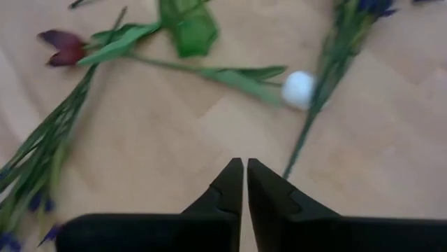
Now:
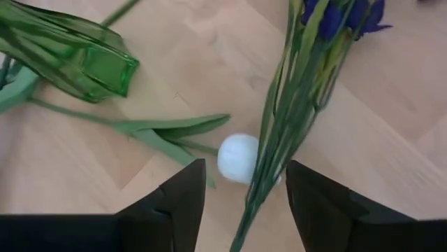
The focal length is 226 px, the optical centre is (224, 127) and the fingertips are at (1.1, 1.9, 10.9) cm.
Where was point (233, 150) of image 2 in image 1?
[294, 82]
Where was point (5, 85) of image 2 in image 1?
[112, 42]
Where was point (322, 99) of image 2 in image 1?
[356, 49]
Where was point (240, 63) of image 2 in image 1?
[294, 34]
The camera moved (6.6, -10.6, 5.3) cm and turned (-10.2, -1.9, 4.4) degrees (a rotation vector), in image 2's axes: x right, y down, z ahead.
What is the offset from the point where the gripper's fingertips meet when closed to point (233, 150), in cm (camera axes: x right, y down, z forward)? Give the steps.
In image 1: (294, 82)
Lens distortion: small
With the camera's turn undone = (294, 82) rotated by (10.2, 1.9, -4.4) degrees = (301, 31)
Shift in y = 31 - 150 = -119 px
Pixels from centre = 31 - 127 = -96 px
Depth = (focal length · move down - pixels from centre · move ahead) / shift = (226 · (-10.6) - (-96) · 5.3) / (-119) = (-2395.6 - (-508.8)) / (-119) = -1886.8 / (-119) = 15.9 cm
Right of the camera = (x - centre x) · depth / focal length = (233 - 224) · 15.9 / 226 = 0.6 cm
Down from the camera = (y - centre y) · depth / focal length = (150 - 127) · 15.9 / 226 = 1.6 cm
Offset = (right, down, depth) - fingertips = (0.6, 1.6, 15.9) - (1.1, 1.9, 10.9) = (-0.5, -0.3, 5.0) cm
Is that point where the fingertips would close? no
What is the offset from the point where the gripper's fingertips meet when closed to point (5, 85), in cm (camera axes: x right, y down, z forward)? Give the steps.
In image 1: (112, 42)
Lens distortion: small
With the camera's turn undone = (112, 42) rotated by (10.2, 1.9, -4.4) degrees = (104, 4)
Shift in x = 104 - 5 = 99 px
Pixels from centre = 104 - 224 = -120 px
Depth = (focal length · move right - pixels from centre · move ahead) / shift = (226 · 6.6 - (-120) · 5.3) / 99 = (1491.6 - (-636)) / 99 = 2127.6 / 99 = 21.5 cm
Right of the camera ≈ -21.1 cm
Down from the camera ≈ -4.1 cm
Offset = (right, down, depth) - fingertips = (-21.1, -4.1, 21.5) - (1.1, 1.9, 10.9) = (-22.2, -6.0, 10.6) cm
Is that point where the fingertips would close? no
